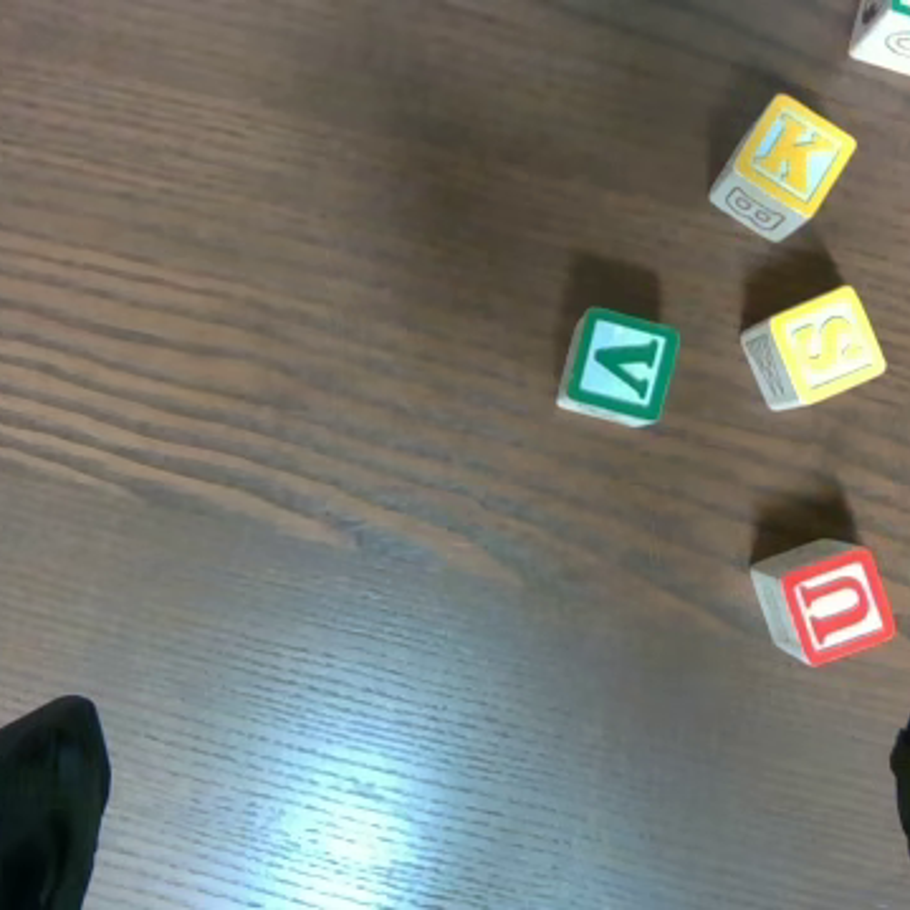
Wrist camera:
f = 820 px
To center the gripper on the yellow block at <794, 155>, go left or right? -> The yellow block at <794, 155>? right.
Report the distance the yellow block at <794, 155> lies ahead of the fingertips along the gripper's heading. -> Around 206 mm to go.
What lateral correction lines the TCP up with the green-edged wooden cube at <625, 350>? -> 41 mm right or so.
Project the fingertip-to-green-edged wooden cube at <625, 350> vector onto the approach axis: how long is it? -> About 175 mm along the axis.
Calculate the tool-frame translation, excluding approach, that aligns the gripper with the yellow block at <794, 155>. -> Move 96 mm right and 44 mm up.
